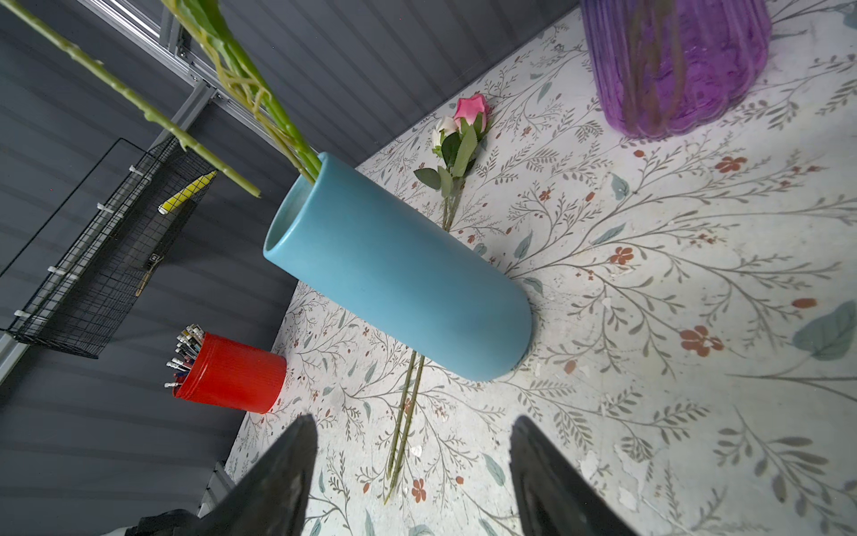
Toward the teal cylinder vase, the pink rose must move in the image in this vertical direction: down.
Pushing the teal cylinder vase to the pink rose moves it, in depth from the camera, farther
